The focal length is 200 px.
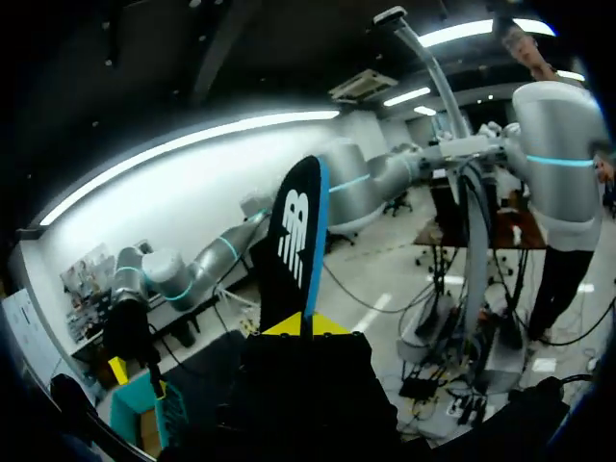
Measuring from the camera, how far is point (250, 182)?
10.147 feet

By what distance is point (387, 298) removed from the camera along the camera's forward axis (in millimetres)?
1769

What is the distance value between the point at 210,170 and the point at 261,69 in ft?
5.986

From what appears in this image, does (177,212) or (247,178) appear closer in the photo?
(177,212)

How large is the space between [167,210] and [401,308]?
10.126 feet

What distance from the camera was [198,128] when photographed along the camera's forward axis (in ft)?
7.330

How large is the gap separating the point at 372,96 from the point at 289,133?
1979 mm

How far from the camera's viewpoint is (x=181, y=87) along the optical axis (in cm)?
175.3

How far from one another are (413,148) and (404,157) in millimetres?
84

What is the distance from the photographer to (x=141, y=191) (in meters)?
2.108

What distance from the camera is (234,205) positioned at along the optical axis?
2.945 meters

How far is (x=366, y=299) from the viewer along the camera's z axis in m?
1.882

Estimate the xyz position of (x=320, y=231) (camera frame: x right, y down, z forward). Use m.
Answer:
(0.007, -0.003, 0.126)

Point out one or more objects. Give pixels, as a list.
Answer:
- insole (300, 242)

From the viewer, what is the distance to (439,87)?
0.423 meters

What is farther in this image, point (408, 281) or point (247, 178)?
point (247, 178)

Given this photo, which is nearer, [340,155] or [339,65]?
[340,155]

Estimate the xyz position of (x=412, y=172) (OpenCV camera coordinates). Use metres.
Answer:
(0.284, -0.178, 0.493)
